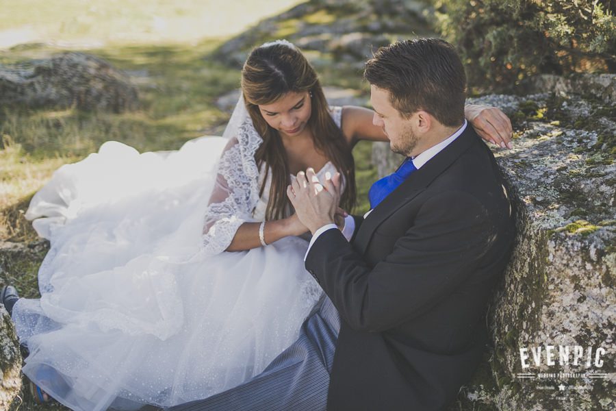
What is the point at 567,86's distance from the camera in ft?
12.7

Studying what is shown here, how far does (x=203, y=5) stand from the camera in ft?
53.8

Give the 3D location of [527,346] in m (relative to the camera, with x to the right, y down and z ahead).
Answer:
(0.95, 0.61, 2.46)

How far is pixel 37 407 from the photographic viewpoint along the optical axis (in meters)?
3.11

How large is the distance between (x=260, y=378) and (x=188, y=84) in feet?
23.0

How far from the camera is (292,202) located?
3029 millimetres

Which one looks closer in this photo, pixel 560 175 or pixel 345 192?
pixel 560 175

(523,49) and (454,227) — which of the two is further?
(523,49)

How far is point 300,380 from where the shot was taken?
280cm

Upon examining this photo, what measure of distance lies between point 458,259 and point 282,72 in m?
1.67

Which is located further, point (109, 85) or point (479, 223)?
point (109, 85)

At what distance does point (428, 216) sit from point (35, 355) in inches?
88.4

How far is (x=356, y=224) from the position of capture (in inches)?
138

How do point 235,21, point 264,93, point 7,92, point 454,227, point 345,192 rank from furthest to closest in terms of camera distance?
point 235,21, point 7,92, point 345,192, point 264,93, point 454,227

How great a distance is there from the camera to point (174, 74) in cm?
959

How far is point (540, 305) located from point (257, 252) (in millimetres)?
1664

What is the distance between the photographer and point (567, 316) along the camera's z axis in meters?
2.32

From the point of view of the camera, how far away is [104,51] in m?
10.8

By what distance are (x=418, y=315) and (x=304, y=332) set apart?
2.52 feet

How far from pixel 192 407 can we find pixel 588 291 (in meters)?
1.90

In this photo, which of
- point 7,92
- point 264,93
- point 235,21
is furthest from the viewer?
point 235,21

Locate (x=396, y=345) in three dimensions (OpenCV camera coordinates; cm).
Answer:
(42, 66, 266)

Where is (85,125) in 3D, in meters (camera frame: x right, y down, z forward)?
(-2.61, -0.94, 6.66)
